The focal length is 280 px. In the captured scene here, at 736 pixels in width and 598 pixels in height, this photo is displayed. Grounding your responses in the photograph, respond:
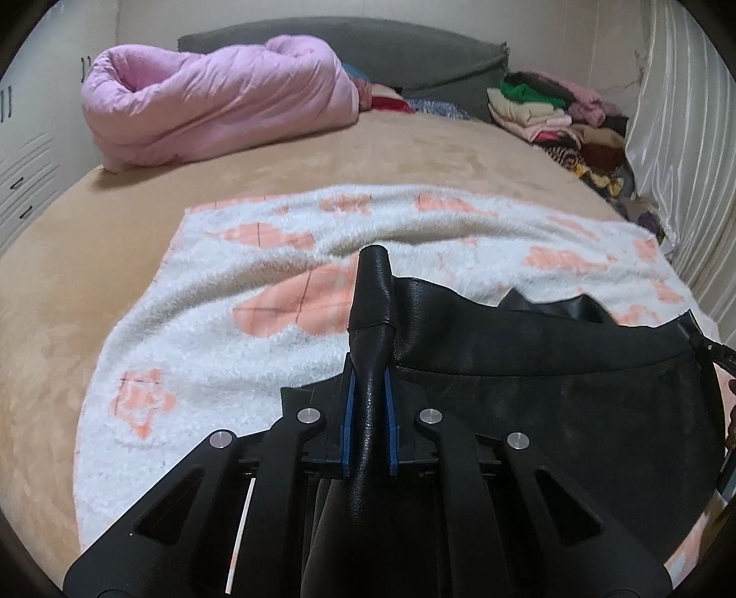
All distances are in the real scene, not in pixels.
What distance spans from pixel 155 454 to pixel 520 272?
1.285ft

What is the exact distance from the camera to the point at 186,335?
0.199 m

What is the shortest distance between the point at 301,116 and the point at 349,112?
0.232 m

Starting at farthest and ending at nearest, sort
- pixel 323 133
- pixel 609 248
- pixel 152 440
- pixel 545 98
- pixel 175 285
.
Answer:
pixel 545 98 → pixel 323 133 → pixel 609 248 → pixel 175 285 → pixel 152 440

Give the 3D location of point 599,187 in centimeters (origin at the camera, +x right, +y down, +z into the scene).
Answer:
(135.2, -61.8, 116.0)

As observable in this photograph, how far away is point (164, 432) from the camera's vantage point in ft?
0.464

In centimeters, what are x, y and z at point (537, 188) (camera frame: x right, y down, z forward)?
(42.7, -26.4, 58.6)

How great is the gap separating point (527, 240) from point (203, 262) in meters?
0.412

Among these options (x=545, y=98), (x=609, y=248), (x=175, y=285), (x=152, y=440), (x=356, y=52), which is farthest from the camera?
(x=356, y=52)

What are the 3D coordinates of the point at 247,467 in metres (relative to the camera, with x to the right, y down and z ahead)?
(-0.032, 0.047, 0.060)

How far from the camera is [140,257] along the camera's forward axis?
0.277 m

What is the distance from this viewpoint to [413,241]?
1.020ft

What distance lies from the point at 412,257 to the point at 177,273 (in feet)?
0.797

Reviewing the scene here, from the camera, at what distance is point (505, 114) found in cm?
126.8

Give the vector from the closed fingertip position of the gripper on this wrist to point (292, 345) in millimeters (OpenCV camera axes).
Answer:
(-57, 5, 78)

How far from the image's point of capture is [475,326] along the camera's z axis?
0.179m

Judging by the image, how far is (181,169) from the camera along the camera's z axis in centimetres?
51.2

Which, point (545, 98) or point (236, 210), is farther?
point (545, 98)

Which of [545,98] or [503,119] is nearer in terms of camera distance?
[545,98]

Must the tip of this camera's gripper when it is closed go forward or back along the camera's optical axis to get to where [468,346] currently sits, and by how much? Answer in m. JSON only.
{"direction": "forward", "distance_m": 0.046}

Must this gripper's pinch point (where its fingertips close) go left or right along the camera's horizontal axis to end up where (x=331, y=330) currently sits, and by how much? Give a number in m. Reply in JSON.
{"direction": "left", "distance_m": 0.029}

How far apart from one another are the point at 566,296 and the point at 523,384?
0.625ft

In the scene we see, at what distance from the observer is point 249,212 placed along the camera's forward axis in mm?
341

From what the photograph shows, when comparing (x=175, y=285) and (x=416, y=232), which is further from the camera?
(x=416, y=232)

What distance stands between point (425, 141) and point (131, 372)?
0.865 m

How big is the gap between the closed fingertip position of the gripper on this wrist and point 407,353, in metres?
0.043

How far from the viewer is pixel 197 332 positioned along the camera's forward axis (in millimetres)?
203
